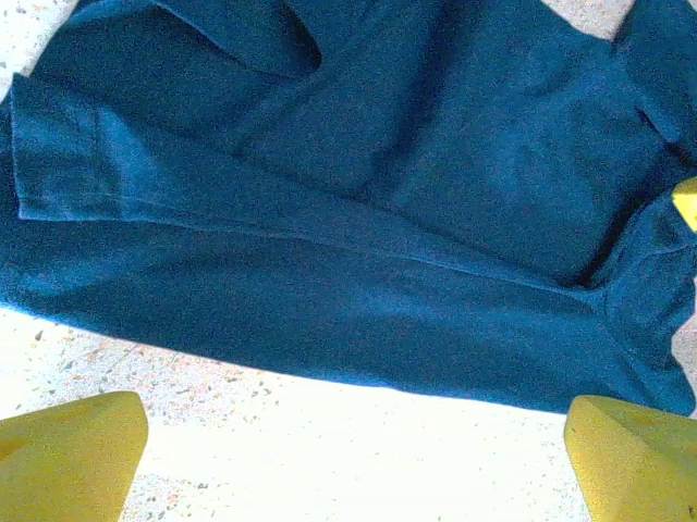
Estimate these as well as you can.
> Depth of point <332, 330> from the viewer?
Its depth is about 24.2 cm.
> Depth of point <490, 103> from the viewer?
Its depth is about 28.5 cm.
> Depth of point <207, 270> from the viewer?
Its depth is about 20.4 cm.
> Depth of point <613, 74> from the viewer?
Its depth is about 35.1 cm.
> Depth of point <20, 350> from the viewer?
Its depth is about 17.3 cm.
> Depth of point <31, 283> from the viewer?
Its depth is about 16.5 cm.
